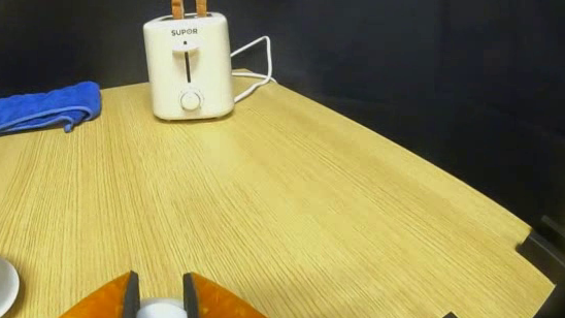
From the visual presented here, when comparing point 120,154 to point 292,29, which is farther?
point 292,29

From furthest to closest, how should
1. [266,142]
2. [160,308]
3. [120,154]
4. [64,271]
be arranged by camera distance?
[266,142]
[120,154]
[64,271]
[160,308]

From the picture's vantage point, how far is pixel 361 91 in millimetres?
790

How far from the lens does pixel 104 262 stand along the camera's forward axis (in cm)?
22.0

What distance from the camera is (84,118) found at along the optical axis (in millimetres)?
491

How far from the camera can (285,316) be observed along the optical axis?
0.197 metres

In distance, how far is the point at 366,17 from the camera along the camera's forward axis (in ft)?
2.308

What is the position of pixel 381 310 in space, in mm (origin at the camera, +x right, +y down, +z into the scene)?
(81, 116, 203)

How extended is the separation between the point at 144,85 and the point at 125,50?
0.104 m

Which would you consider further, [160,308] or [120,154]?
[120,154]

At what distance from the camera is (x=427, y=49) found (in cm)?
67.0

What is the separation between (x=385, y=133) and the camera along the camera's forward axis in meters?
0.810

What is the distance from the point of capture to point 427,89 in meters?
0.711

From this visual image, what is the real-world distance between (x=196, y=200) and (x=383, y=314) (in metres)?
0.211

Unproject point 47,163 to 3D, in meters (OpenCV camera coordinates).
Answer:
(-0.299, 0.012, 0.350)

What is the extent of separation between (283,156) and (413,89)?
48.7cm

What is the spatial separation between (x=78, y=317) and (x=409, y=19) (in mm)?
799

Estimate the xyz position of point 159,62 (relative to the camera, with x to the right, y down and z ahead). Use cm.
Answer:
(-17.7, -16.4, 44.8)

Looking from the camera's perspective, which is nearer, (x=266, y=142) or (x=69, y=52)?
(x=266, y=142)

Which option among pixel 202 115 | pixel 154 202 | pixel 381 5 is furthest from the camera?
pixel 381 5

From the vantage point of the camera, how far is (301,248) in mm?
261

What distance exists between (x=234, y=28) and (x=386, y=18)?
1.206 ft

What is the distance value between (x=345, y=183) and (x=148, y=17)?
0.557 metres
